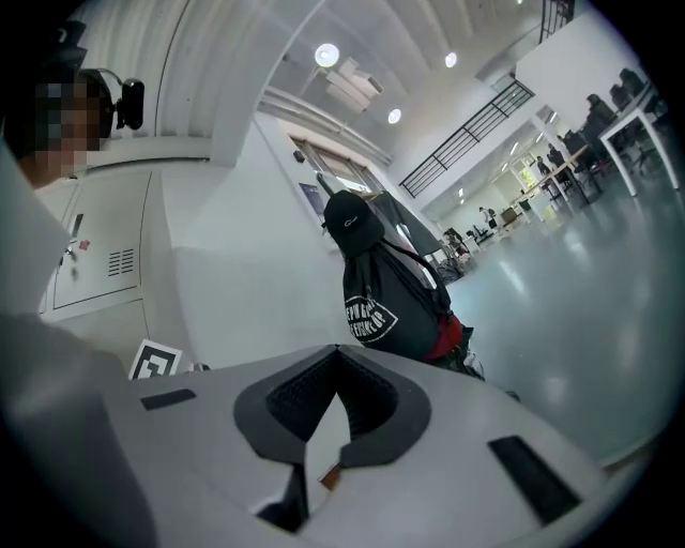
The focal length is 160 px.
Can I get the width of the black cap at pixel (353, 225) (centimetres)? Roughly is fine. Leave out the unit. -> 16
Work out how far the black cap at pixel (353, 225) is from the camera's viewpoint. In centimetres, please. Roughly is fine. Leave out the unit. -> 53
